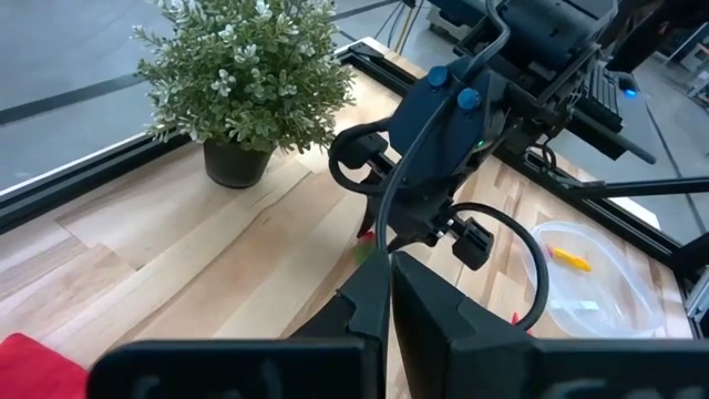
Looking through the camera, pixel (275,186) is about 0.436 m away.
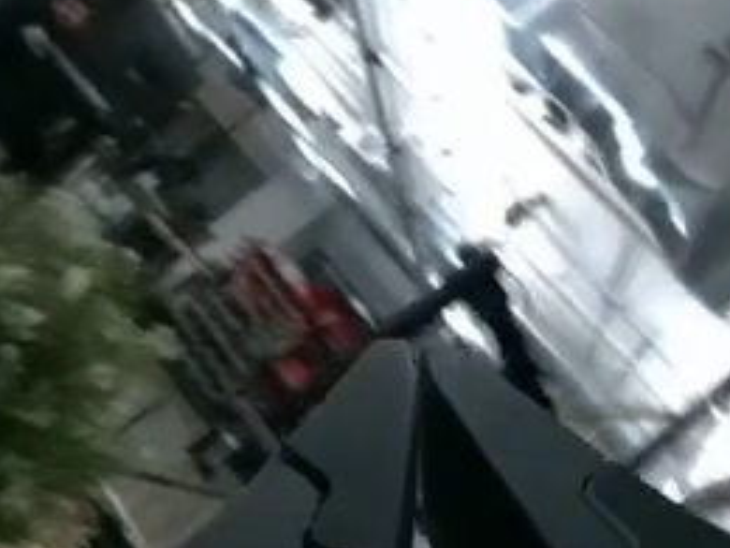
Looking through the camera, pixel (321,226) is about 4.854 m away.
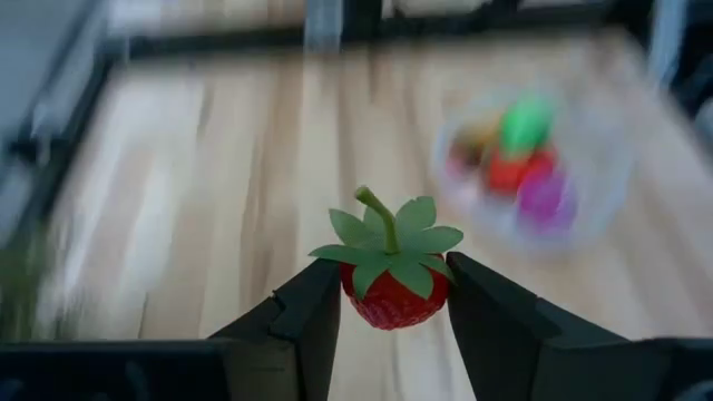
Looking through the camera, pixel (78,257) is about 0.321 m away.
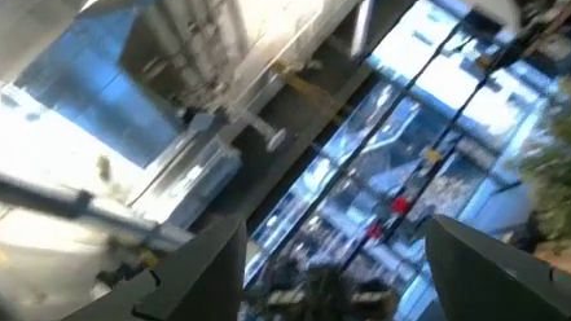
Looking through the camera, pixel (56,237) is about 3.061 m away.
